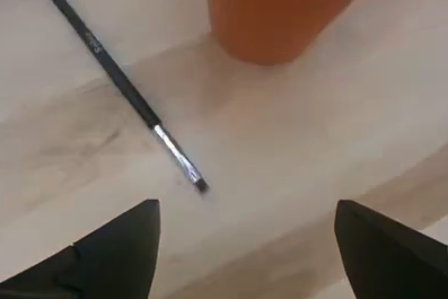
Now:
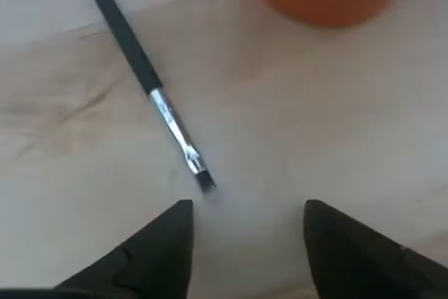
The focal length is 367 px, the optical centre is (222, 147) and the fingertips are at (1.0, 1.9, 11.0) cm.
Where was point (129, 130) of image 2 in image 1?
[141, 156]
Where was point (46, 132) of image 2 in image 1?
[78, 166]
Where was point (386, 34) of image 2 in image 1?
[313, 65]
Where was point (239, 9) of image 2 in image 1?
[204, 58]
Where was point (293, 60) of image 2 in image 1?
[250, 92]
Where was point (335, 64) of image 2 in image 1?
[280, 92]
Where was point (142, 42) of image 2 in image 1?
[139, 89]
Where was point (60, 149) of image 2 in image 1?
[92, 176]
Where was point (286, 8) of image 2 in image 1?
[240, 53]
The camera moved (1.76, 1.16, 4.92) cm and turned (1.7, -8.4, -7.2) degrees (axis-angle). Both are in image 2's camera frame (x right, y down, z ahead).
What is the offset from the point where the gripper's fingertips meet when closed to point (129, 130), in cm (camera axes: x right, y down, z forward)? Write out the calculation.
In image 1: (141, 156)
Lens distortion: small
Corrected for the turn = (141, 156) rotated by (-1.7, 8.4, 7.2) degrees = (195, 160)
Shift in x = 195 − 129 = 66 px
Pixels from centre = 195 − 222 = -27 px
Depth = (focal length × move right − pixels from centre × move ahead) / shift = (367 × 1.76 − (-27) × 4.92) / 66 = (645.92 − (-132.84)) / 66 = 778.76 / 66 = 11.8 cm
Right of the camera = (x − centre x) × depth / focal length = (129 − 222) × 11.8 / 367 = -3.0 cm
Down from the camera = (y − centre y) × depth / focal length = (130 − 147) × 11.8 / 367 = -0.5 cm
From the fingertips = (right, down, depth) − fingertips = (-3.0, -0.5, 11.8) − (1.0, 1.9, 11.0) = (-4.0, -2.4, 0.8) cm
Between the fingers? no
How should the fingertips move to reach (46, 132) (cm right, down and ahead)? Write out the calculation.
In image 1: (78, 166)
Lens distortion: small
Corrected for the turn = (78, 166) rotated by (-1.7, 8.4, 7.2) degrees = (135, 162)
Shift in x = 135 − 46 = 89 px
Pixels from centre = 135 − 222 = -87 px
Depth = (focal length × move right − pixels from centre × move ahead) / shift = (367 × 1.76 − (-87) × 4.92) / 89 = (645.92 − (-428.04)) / 89 = 1073.96 / 89 = 12.1 cm
Right of the camera = (x − centre x) × depth / focal length = (46 − 222) × 12.1 / 367 = -5.8 cm
Down from the camera = (y − centre y) × depth / focal length = (132 − 147) × 12.1 / 367 = -0.5 cm
From the fingertips = (right, down, depth) − fingertips = (-5.8, -0.5, 12.1) − (1.0, 1.9, 11.0) = (-6.8, -2.4, 1.1) cm
Between the fingers? no
